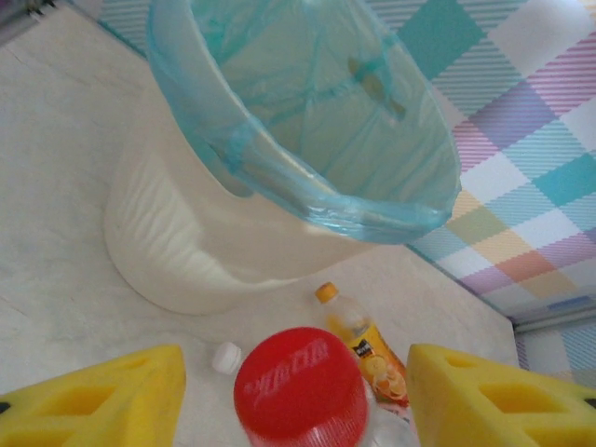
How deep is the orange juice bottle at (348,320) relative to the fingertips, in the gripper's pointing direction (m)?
0.34 m or so.

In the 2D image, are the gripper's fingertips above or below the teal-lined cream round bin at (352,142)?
The gripper's fingertips appear below the teal-lined cream round bin at (352,142) in the 2D image.

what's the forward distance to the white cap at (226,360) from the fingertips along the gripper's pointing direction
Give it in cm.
22 cm ahead.

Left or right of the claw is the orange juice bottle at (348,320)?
Right.

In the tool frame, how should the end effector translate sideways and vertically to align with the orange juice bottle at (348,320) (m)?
The alignment correction needed for the orange juice bottle at (348,320) in the tool frame is 0.08 m right and 0.28 m down.

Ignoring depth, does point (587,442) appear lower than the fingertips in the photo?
Yes.

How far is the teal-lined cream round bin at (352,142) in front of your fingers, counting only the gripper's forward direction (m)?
0.34 m.

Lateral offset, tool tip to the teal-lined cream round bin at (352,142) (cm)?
7 cm right, approximately.

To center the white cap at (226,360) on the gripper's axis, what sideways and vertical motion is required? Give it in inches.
The in-plane displacement from the gripper axis to the white cap at (226,360) amounts to 3 in left and 9 in down.

